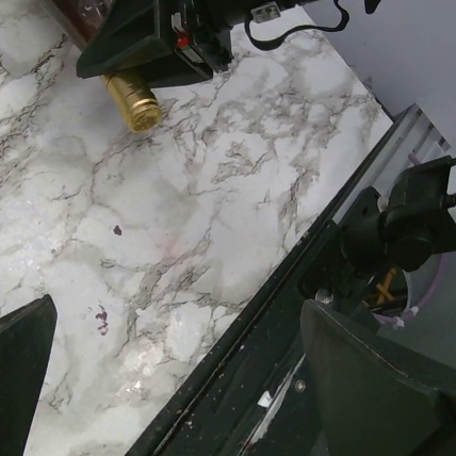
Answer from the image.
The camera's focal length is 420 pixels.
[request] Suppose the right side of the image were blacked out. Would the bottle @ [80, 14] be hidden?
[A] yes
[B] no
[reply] B
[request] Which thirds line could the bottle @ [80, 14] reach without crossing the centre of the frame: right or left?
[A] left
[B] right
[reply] A
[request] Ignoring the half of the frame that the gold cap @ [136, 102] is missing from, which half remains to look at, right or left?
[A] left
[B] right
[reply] A
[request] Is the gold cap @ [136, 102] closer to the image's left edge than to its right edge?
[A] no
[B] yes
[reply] B
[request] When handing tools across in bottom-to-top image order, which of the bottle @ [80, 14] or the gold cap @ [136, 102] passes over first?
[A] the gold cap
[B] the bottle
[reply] A
